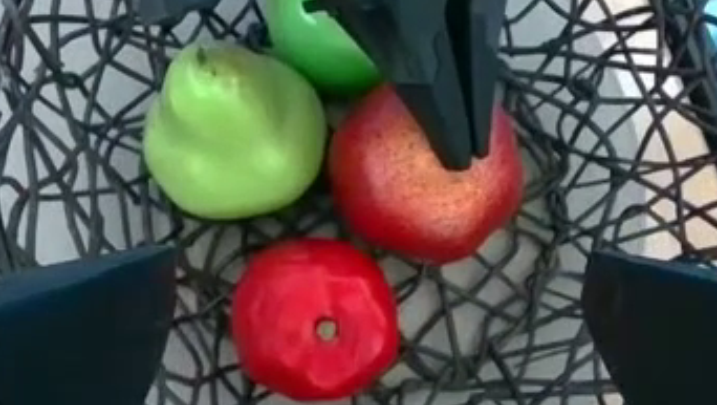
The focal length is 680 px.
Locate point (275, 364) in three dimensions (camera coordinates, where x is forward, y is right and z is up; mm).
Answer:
(259, -32, -61)

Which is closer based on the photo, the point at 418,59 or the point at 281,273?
the point at 418,59

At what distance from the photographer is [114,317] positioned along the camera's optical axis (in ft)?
0.29

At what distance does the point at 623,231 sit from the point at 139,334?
12.64 inches

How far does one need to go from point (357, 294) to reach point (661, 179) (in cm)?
20.9

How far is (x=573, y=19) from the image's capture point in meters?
0.37

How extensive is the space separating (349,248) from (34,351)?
21.0 cm

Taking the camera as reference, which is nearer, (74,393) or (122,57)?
(74,393)

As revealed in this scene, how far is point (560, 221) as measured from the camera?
1.179ft

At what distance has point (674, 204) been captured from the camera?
1.245ft

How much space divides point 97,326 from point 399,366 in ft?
0.85

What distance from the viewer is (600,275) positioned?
0.11 m

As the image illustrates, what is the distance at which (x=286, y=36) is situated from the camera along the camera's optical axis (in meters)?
0.29

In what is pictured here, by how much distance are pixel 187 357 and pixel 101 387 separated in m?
0.23

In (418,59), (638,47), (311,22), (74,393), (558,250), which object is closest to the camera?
(74,393)

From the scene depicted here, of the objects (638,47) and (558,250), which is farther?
(638,47)

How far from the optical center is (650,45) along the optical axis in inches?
15.70

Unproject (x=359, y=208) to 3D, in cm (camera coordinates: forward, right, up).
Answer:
(26.7, 0.0, -0.2)

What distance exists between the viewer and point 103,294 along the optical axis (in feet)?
0.28

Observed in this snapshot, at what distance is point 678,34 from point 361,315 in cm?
26.9

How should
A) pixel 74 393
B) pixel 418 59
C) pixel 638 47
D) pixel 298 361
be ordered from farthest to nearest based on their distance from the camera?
pixel 638 47, pixel 298 361, pixel 418 59, pixel 74 393

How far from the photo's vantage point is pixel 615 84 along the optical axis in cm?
38.5

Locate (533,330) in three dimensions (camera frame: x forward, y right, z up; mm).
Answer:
(344, 86, -63)
